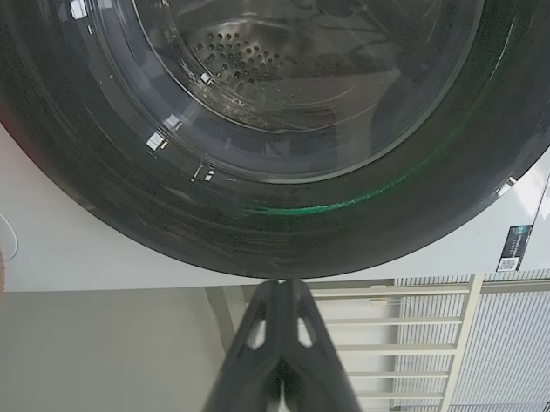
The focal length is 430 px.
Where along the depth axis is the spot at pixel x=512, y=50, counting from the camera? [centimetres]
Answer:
Somewhere near 31.6 cm.
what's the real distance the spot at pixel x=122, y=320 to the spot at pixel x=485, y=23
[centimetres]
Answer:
The distance is about 95.8 cm.
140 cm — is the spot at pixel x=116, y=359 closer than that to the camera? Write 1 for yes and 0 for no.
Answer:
1
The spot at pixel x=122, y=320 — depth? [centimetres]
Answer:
Depth: 100.7 cm.
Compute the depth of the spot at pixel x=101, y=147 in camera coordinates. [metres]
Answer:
About 0.366 m from the camera.
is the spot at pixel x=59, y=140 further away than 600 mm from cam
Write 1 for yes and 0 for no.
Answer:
0
